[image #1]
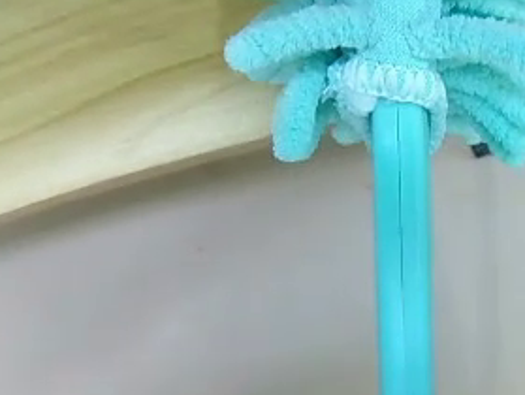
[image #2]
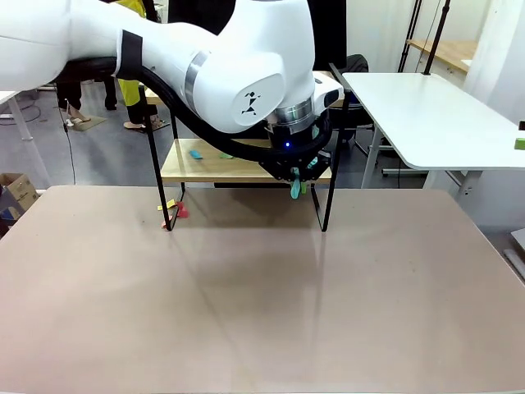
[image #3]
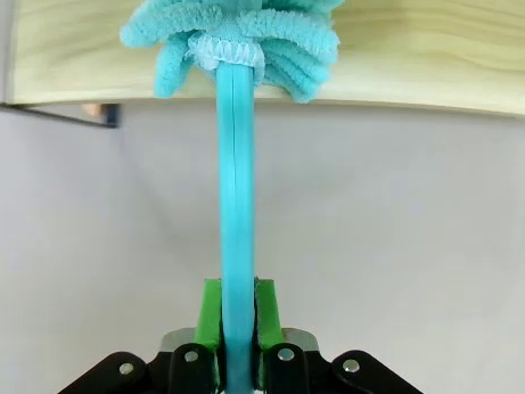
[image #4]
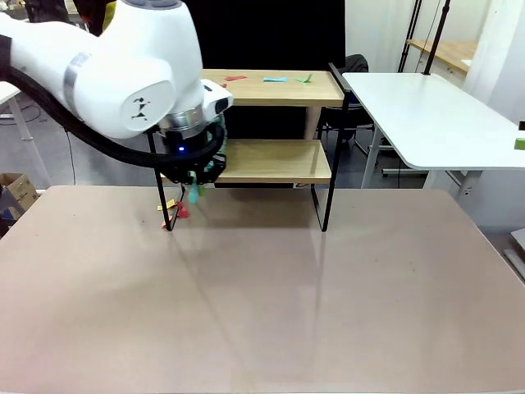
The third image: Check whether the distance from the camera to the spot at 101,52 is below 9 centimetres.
Nope.
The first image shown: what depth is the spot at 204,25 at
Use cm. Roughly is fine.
19 centimetres.
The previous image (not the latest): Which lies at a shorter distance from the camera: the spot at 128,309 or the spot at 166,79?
The spot at 166,79.
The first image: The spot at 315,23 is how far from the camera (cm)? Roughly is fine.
12 centimetres.
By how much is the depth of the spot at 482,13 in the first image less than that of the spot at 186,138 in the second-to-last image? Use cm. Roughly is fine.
19 centimetres.
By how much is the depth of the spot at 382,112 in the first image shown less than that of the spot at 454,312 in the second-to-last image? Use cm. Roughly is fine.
23 centimetres.
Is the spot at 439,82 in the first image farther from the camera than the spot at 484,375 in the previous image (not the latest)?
Nope.
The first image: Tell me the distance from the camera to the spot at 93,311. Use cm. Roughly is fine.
35 centimetres.
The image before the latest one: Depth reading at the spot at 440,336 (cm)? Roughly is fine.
35 centimetres.
